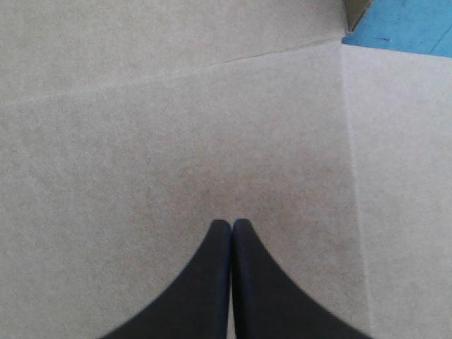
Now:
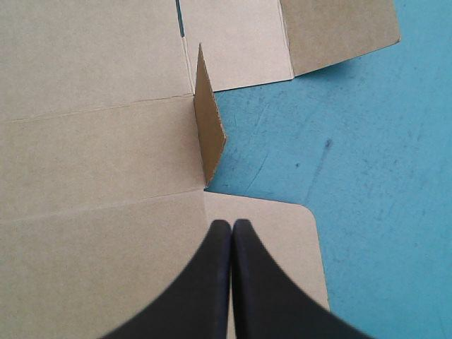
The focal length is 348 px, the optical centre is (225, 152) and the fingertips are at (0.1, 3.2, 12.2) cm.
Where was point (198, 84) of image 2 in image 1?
out of view
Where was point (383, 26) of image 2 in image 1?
out of view
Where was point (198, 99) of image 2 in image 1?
out of view
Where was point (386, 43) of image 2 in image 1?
out of view
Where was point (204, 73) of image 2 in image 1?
out of view
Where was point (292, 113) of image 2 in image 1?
out of view
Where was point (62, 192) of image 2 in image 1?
[73, 55]
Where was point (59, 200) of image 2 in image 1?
[70, 69]
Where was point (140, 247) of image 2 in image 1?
[210, 158]
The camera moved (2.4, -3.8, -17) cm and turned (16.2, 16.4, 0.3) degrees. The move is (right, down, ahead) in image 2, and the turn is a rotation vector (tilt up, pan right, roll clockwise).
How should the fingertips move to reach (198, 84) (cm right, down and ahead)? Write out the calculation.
In image 1: out of view, so can't triangulate
Estimated depth ≈ 30.8 cm
Right of the camera = (x − centre x) × depth / focal length = (198 − 225) × 30.8 / 348 = -2.4 cm
Down from the camera = (y − centre y) × depth / focal length = (84 − 152) × 30.8 / 348 = -6.0 cm
Offset = (right, down, depth) − fingertips = (-2.4, -6.0, 30.8) − (0.1, 3.2, 12.2) = (-2.5, -9.2, 18.6) cm
Would the fingertips close on that exact spot? no
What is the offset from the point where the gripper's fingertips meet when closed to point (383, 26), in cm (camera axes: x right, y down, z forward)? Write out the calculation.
In image 1: out of view, so can't triangulate
Estimated depth ≈ 30.4 cm
Right of the camera = (x − centre x) × depth / focal length = (383 − 225) × 30.4 / 348 = 13.8 cm
Down from the camera = (y − centre y) × depth / focal length = (26 − 152) × 30.4 / 348 = -11.0 cm
Offset = (right, down, depth) − fingertips = (13.8, -11.0, 30.4) − (0.1, 3.2, 12.2) = (13.7, -14.2, 18.2) cm
Would the fingertips close on that exact spot? no
